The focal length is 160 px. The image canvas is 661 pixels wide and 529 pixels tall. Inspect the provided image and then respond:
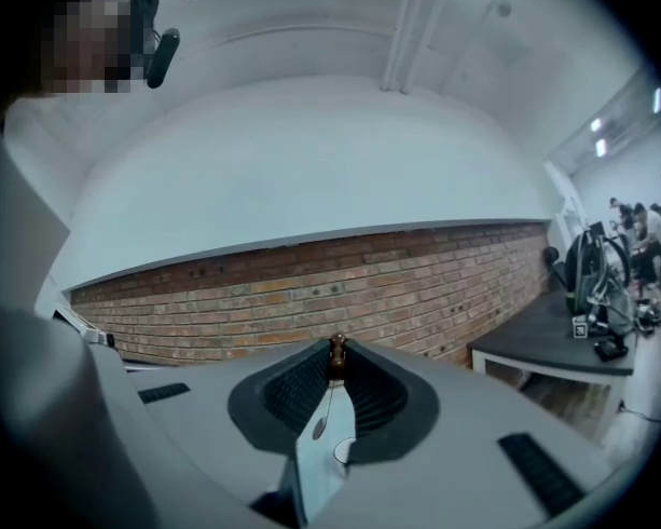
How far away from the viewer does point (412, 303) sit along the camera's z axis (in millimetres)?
715

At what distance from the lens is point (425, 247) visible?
781 mm

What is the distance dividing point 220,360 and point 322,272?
644mm

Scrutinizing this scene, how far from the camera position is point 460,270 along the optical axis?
30.00 inches

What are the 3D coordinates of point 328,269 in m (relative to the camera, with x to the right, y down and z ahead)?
(-0.010, 0.022, 0.737)

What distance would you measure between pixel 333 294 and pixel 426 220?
542mm

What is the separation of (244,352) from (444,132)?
1.866 metres

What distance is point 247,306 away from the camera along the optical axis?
68.5 cm

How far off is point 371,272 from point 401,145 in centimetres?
76.3

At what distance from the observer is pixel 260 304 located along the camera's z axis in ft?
2.264

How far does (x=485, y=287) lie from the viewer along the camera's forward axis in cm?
74.4

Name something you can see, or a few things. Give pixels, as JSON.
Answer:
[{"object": "spoon", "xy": [319, 431]}]

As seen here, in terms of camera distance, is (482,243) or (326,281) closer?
(326,281)

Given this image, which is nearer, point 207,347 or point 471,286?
point 207,347

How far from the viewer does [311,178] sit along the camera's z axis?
2.242ft

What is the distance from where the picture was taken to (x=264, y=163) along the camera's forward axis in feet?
2.291

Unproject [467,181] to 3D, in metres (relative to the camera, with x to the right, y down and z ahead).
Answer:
(0.829, -0.504, 0.740)

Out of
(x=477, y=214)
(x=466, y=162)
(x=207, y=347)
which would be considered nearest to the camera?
(x=207, y=347)
